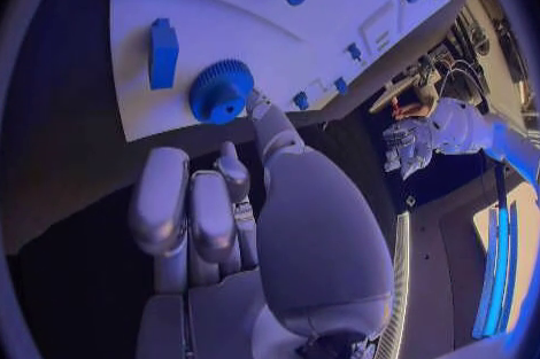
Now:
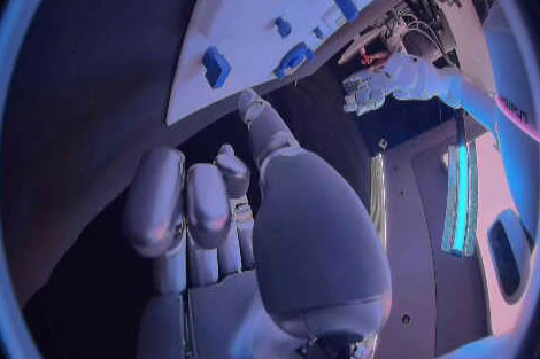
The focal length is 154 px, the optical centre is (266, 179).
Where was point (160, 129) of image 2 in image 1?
[122, 145]
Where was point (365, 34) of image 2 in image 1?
[398, 83]
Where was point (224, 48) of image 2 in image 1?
[189, 28]
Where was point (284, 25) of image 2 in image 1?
out of view
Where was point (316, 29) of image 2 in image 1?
[352, 46]
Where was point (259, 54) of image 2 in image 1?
[264, 60]
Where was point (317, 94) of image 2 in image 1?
[346, 143]
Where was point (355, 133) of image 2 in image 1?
[382, 188]
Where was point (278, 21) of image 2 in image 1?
out of view
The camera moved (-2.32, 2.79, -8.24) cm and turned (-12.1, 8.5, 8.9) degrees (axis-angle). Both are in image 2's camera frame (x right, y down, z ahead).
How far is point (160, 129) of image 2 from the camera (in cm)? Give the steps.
In image 1: (122, 145)
Lens distortion: too large to triangulate
Estimated depth ≈ 16.4 cm
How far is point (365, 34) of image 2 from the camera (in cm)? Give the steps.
In image 1: (398, 83)
Lens distortion: too large to triangulate
Estimated depth ≈ 108.3 cm
